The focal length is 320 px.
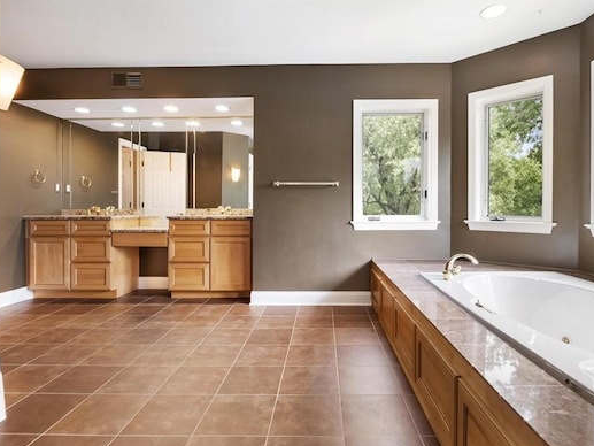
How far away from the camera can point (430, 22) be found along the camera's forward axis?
2340 millimetres

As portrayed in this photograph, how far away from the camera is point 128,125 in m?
4.05

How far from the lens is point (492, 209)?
9.31 feet

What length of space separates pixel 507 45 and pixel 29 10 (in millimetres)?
3806

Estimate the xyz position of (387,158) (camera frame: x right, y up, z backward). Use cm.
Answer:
(97, 69, -323)

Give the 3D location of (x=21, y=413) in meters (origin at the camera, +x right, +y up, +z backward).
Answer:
(-1.32, -0.92, -1.66)

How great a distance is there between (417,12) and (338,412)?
265cm

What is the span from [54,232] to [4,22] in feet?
6.37

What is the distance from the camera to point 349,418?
148cm

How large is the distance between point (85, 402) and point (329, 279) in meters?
2.08

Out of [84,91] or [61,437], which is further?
[84,91]

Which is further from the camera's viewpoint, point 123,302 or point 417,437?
point 123,302

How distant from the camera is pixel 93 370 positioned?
205 centimetres

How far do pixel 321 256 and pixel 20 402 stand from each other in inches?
90.1

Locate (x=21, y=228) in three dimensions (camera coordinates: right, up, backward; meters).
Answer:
(-2.91, -0.05, -3.63)

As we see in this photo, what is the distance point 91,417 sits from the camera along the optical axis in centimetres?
160

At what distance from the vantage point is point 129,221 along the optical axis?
12.6 feet

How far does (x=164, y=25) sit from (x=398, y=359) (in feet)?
9.86

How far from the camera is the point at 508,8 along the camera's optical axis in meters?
2.12

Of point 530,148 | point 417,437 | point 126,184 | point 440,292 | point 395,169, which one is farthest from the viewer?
point 126,184

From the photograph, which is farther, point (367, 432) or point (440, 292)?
point (440, 292)

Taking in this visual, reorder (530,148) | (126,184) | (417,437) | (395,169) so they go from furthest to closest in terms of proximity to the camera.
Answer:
(126,184) > (395,169) > (530,148) > (417,437)

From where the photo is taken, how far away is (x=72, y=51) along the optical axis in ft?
9.95
